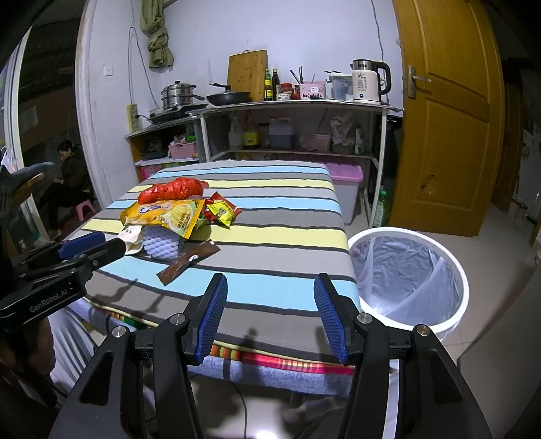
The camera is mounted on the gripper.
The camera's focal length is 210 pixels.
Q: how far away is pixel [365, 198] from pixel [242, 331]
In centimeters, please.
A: 144.7 cm
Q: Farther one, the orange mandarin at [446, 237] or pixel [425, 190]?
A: I don't see any orange mandarin in this image.
